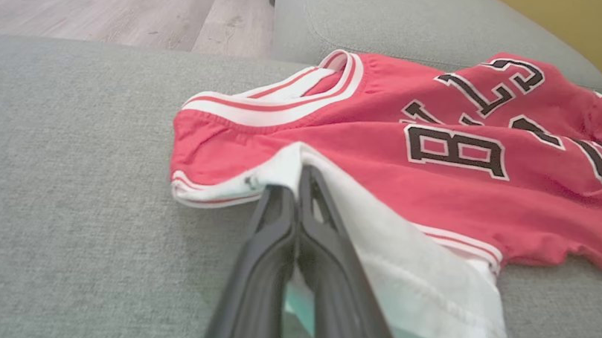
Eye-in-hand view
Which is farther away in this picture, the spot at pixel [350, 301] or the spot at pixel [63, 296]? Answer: the spot at pixel [63, 296]
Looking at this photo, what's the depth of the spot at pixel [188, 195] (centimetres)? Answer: ~14.9 cm
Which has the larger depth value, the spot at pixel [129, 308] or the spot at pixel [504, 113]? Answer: the spot at pixel [504, 113]
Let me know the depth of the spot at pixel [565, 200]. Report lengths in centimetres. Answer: ~21.2 cm
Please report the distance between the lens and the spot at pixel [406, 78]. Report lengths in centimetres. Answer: ~24.9 cm
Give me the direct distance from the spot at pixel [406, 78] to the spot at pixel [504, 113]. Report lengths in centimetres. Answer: ~7.7 cm
